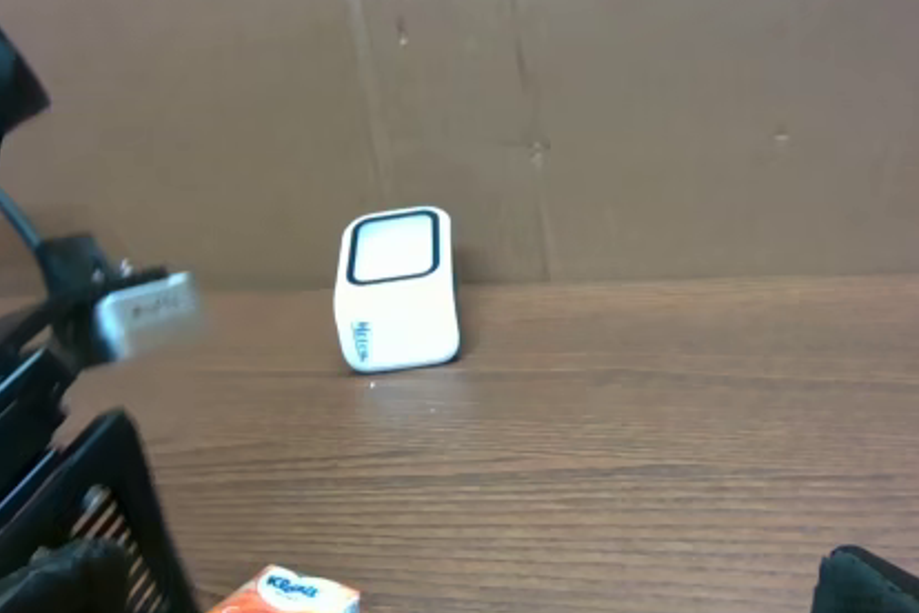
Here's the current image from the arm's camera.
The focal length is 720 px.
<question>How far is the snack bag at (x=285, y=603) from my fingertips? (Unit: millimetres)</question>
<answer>237 mm</answer>
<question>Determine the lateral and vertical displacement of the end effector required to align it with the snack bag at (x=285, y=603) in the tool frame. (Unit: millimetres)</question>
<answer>left by 80 mm; down by 164 mm</answer>
